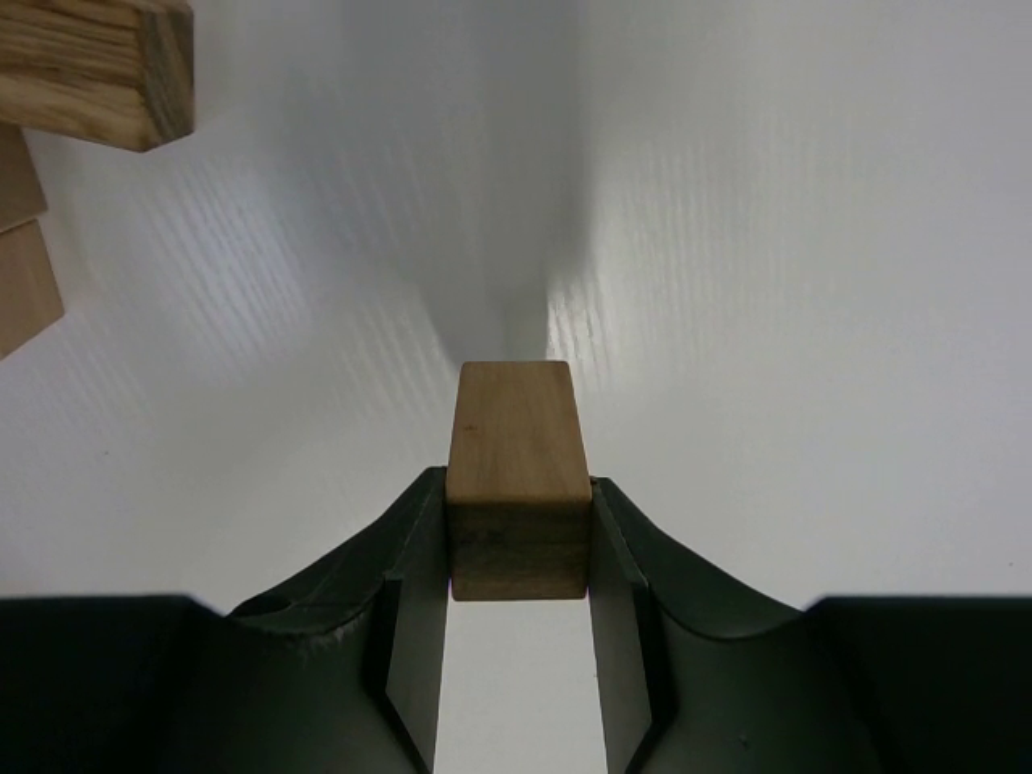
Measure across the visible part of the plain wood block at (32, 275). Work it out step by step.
Physical size ≈ 3.1 cm
Endpoints: (32, 221), (32, 337)
Size in pixels = 337 - 221 = 116 px
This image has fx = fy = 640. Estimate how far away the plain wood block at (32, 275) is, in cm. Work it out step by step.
Depth = focal length * physical size / size in pixels = 640 * 3.1 / 116 = 17.1 cm
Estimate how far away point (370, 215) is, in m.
0.178
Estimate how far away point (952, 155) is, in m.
0.180
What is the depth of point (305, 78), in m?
0.159
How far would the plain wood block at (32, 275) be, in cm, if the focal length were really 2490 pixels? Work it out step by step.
Depth = focal length * physical size / size in pixels = 2490 * 3.1 / 116 = 66.5 cm
